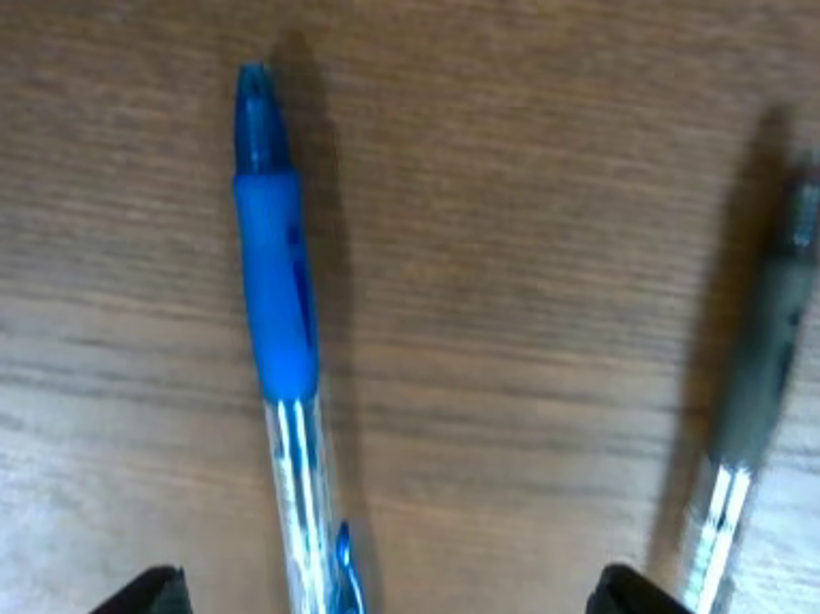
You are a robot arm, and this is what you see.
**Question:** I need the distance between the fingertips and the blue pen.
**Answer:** Distance is 5.6cm.

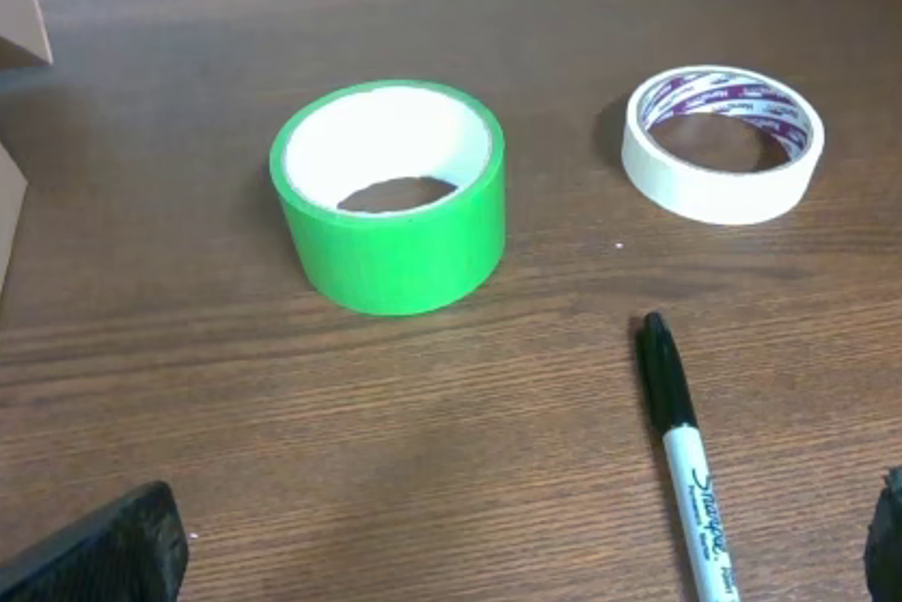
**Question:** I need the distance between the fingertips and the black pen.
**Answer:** Distance is 16.5cm.

